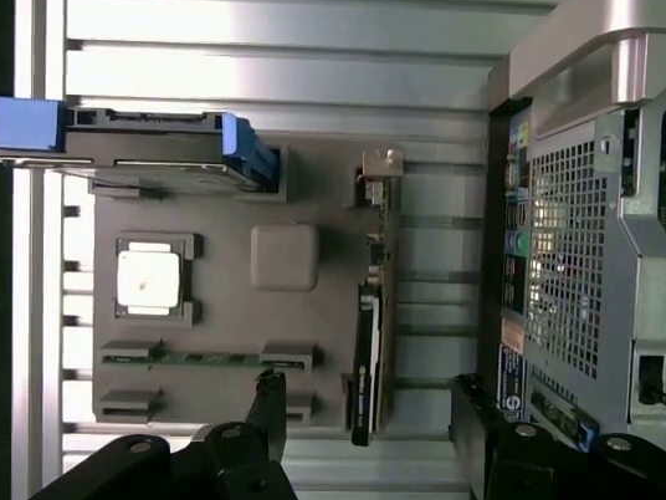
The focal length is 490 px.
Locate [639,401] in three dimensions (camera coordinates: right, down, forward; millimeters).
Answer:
(123, 61, 192)

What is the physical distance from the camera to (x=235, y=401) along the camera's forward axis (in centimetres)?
35.6

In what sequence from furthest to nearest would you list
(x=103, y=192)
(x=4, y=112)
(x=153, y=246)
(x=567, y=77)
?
(x=153, y=246) → (x=103, y=192) → (x=567, y=77) → (x=4, y=112)

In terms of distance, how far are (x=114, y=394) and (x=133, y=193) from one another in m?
0.14

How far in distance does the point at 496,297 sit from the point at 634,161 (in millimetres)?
157

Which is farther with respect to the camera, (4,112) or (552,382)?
(552,382)

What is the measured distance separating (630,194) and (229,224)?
9.81 inches

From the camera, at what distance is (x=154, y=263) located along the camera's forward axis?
0.34 metres

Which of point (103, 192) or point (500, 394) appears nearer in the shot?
point (103, 192)

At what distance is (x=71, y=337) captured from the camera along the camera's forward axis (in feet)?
1.19

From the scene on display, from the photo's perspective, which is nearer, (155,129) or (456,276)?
(155,129)

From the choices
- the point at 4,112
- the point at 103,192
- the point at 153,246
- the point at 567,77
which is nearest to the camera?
the point at 4,112

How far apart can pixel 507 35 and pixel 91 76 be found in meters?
0.30

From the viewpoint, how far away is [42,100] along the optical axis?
0.20 metres

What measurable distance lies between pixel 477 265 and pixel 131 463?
0.30 metres

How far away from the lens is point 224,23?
1.152ft

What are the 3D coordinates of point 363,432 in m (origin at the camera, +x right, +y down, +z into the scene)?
(0.018, 0.106, 0.287)

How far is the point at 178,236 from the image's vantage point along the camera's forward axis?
0.34 m

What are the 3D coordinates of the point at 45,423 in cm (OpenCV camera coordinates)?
(-21.3, 12.8, 36.8)

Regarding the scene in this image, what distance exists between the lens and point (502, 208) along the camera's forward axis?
338 millimetres

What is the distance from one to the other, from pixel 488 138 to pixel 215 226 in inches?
7.96

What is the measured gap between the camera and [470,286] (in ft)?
1.18

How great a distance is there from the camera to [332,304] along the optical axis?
0.35 meters
